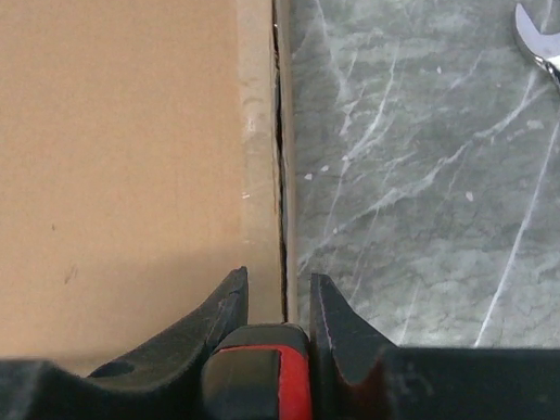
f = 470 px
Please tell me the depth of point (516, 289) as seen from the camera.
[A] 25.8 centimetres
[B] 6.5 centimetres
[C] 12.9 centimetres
[A] 25.8 centimetres
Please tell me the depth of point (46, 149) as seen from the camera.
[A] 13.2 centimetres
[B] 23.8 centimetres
[B] 23.8 centimetres
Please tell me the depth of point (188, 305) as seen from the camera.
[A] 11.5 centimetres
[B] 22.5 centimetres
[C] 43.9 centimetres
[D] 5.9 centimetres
[B] 22.5 centimetres
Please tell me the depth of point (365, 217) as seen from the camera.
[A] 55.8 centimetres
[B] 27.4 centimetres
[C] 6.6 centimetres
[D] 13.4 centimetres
[B] 27.4 centimetres
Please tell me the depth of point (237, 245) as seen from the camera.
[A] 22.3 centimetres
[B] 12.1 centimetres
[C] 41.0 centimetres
[A] 22.3 centimetres
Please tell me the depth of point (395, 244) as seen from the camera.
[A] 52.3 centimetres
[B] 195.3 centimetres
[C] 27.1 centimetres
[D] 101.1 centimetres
[C] 27.1 centimetres
